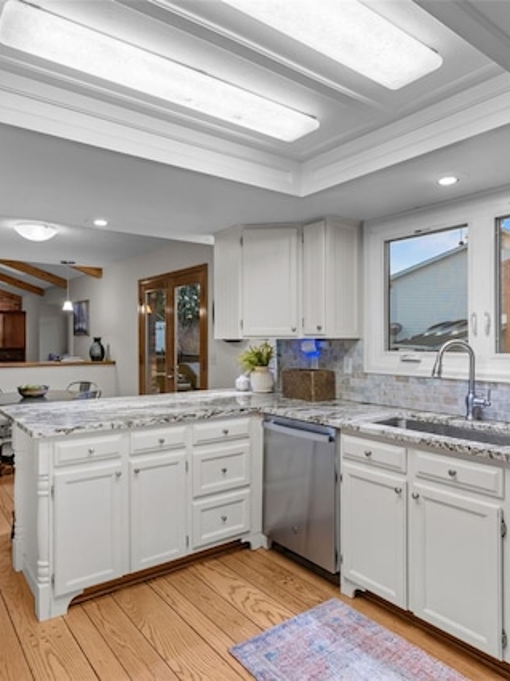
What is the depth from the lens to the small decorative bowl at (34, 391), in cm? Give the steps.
Edges: (17, 390), (48, 389)
Real span across the view ≈ 29.8 cm
Span in pixels = √((48 - 17)² + (390 - 389)²) = 31 px
Focal length ≈ 480 px
Distance from the camera = focal length × real span / span in pixels = 480 × 29.8 / 31 = 461.4 cm
